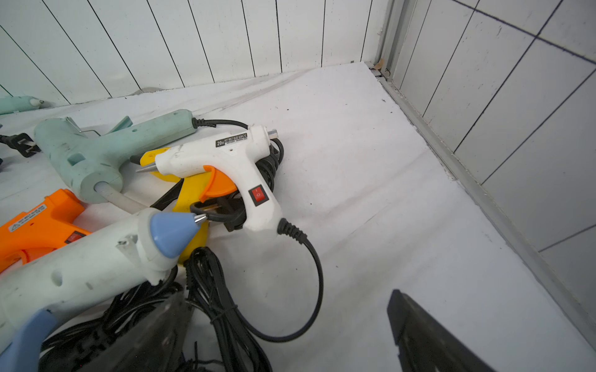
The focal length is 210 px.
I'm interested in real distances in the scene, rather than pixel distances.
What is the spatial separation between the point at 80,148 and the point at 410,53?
18.95 inches

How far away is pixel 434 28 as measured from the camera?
0.315 m

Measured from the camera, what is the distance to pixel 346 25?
0.334m

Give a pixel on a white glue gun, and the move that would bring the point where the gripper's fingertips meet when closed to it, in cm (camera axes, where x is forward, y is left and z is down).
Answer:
[225,164], offset (8.1, 5.7, -6.8)

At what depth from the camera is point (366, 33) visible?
13.49 inches

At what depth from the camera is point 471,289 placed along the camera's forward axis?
15.5 centimetres

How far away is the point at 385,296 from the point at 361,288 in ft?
0.057

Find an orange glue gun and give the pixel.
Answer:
(35,225)

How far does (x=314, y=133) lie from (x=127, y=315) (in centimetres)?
24.1

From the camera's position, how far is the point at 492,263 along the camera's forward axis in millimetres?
166

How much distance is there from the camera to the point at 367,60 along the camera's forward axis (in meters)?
0.372

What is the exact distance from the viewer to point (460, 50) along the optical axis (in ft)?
0.941

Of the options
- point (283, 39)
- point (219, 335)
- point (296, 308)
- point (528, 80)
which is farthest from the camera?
point (283, 39)

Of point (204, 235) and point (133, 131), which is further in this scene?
point (133, 131)

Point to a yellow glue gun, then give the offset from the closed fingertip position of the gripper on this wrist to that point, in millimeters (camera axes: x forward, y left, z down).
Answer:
(190, 192), offset (94, 92, -45)

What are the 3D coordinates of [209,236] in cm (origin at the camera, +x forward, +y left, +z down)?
(19.0, 7.5, 4.3)

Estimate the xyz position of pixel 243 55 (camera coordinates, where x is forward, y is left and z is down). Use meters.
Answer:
(0.357, 0.083, -0.209)

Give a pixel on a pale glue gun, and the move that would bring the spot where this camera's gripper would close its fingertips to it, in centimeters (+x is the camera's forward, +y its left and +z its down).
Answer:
(97, 267), offset (2.9, 11.7, -0.5)

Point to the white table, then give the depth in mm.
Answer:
(370, 192), 210 mm

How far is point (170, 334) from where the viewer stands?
8.3 cm

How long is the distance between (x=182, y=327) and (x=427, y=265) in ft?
0.570

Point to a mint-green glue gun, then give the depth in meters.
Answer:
[97,151], 0.221 meters
